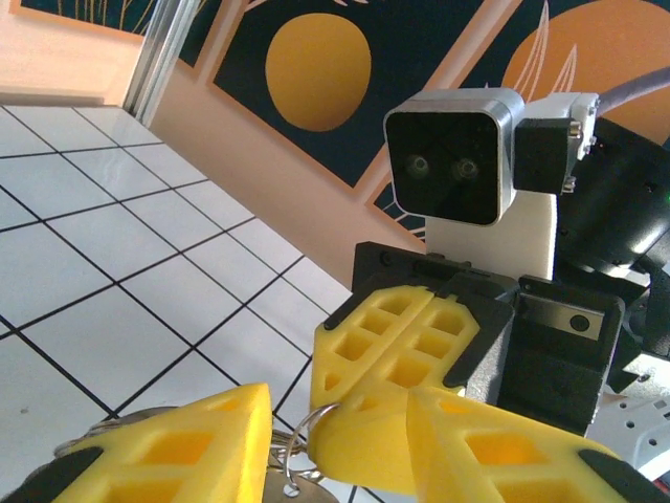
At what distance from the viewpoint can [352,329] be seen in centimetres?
13.1

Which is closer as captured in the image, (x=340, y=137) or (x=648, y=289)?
(x=648, y=289)

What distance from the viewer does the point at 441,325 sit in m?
0.13

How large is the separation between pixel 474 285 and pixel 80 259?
0.40 metres

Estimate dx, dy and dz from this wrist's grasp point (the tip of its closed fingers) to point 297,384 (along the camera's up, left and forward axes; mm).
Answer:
(-105, 39, 348)

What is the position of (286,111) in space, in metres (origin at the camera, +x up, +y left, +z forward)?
(0.238, 0.078, 0.694)

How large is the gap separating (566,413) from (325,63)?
62.7 cm

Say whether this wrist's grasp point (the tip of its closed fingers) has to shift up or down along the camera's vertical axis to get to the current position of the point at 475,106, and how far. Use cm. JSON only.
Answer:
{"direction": "up", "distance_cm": 8.0}

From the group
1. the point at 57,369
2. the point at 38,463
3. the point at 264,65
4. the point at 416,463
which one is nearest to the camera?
the point at 416,463

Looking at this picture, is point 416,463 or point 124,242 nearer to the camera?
point 416,463

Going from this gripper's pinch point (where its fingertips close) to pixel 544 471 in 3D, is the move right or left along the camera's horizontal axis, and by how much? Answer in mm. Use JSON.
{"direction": "right", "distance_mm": 29}

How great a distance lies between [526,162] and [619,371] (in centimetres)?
16.1

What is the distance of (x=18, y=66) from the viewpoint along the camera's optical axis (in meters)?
0.54

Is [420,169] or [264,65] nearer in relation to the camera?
[420,169]

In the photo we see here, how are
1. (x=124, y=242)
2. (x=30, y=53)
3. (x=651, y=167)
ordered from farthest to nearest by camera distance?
1. (x=30, y=53)
2. (x=124, y=242)
3. (x=651, y=167)

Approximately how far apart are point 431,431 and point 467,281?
3.20 inches

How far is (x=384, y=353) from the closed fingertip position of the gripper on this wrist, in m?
0.03

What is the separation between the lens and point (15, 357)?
11.84 inches

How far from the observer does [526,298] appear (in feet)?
0.50

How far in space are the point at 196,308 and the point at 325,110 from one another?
396 mm

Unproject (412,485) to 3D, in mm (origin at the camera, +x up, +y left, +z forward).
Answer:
(-62, -21, 109)

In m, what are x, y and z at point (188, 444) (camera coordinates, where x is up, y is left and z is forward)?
(-0.034, 0.025, 0.072)

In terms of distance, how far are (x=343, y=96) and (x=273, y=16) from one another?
169 millimetres

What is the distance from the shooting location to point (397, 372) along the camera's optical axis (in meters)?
0.12

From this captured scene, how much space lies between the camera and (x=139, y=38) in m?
0.68

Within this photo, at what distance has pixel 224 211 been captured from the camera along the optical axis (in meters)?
0.63

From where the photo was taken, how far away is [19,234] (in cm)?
38.5
